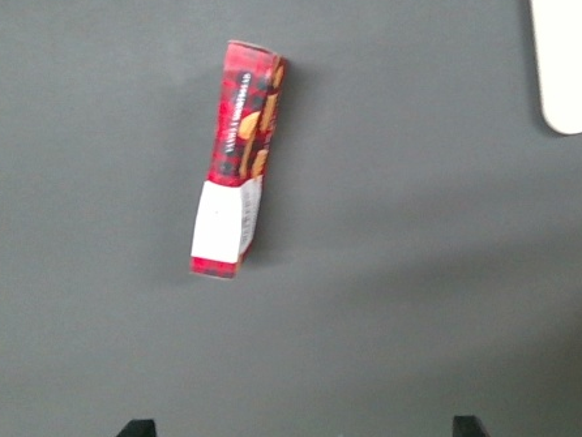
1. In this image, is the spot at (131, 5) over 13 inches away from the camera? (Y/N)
Y.
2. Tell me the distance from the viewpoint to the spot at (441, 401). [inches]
24.0
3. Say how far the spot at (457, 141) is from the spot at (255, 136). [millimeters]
218
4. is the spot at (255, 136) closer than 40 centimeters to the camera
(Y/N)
N.
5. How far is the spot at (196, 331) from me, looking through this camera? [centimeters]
60.5
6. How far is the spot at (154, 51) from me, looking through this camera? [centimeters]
53.2
